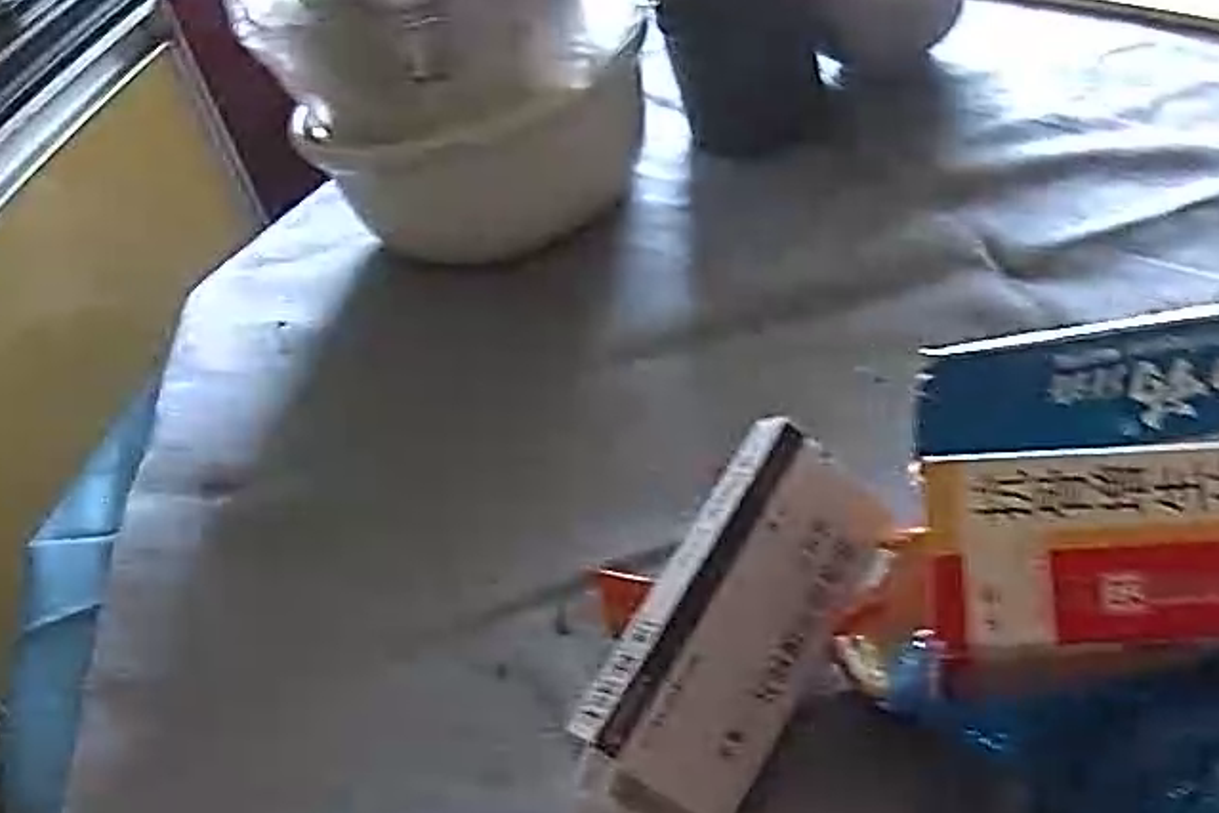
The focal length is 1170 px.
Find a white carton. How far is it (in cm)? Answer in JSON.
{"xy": [731, 653], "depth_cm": 30.6}
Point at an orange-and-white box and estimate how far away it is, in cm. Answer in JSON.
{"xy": [1103, 567], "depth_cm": 24.1}
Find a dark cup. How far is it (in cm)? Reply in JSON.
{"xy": [741, 33], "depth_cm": 52.1}
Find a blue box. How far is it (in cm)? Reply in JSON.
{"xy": [1094, 386], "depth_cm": 27.6}
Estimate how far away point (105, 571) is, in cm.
44.3
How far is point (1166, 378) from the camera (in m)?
0.268
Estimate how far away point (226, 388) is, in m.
0.520
